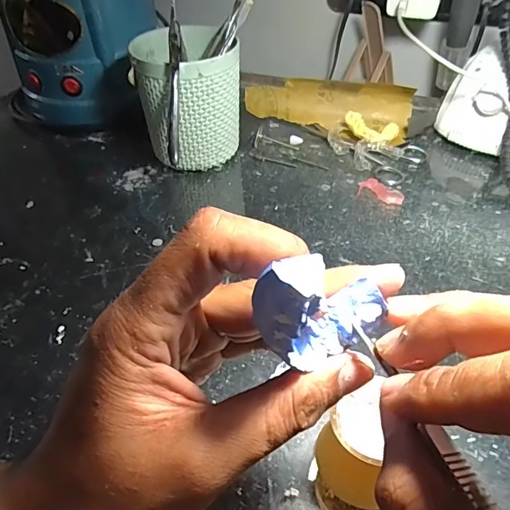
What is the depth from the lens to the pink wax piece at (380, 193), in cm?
41.1
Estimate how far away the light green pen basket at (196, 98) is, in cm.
43.4
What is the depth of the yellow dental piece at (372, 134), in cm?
47.1
